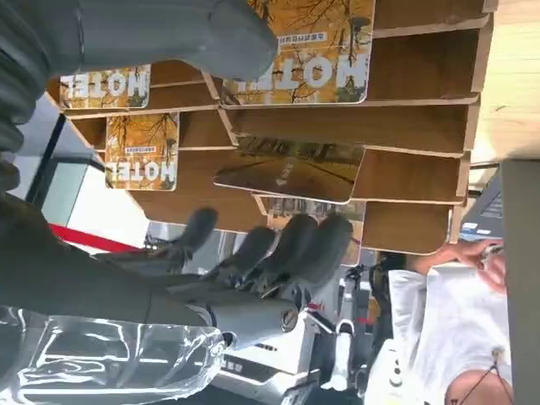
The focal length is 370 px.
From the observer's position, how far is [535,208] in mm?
313

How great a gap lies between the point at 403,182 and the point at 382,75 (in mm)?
54

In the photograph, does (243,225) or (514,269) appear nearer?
(243,225)

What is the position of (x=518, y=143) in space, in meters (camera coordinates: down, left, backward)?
(-0.053, -0.220, -0.322)

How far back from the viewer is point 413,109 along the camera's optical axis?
0.492 ft

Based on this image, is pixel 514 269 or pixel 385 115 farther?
pixel 514 269

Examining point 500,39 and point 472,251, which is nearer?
point 500,39

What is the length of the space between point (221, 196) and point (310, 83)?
123 millimetres

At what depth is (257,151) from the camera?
0.159m

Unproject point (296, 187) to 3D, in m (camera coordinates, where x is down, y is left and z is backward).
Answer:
(-0.006, -0.010, -0.137)

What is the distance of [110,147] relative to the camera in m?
0.211

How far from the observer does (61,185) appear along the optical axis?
99.43 inches

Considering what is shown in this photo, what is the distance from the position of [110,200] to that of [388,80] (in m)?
2.751

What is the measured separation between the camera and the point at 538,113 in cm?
27.6

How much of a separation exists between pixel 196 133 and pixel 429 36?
0.116 meters

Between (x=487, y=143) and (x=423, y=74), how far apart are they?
24.4cm

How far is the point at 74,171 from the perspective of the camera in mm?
2507

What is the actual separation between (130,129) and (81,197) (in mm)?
2516

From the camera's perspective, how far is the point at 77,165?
251.1cm

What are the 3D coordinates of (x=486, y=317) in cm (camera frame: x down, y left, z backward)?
(29.7, -55.7, -93.4)

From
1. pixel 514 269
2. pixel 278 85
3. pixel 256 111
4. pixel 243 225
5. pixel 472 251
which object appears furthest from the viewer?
pixel 472 251

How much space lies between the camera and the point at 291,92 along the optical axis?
12.7cm

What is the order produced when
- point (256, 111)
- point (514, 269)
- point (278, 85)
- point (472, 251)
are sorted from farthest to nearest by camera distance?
1. point (472, 251)
2. point (514, 269)
3. point (256, 111)
4. point (278, 85)
